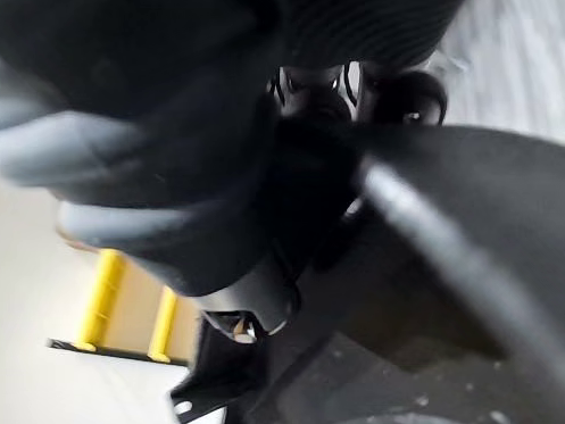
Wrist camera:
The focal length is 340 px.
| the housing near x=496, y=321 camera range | 5cm. |
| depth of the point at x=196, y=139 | 6cm. |
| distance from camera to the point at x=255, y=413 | 17cm. |
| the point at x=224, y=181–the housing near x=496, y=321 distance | 5cm. |
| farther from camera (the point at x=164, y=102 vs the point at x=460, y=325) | The point at x=460, y=325. |
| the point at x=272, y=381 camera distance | 15cm. |
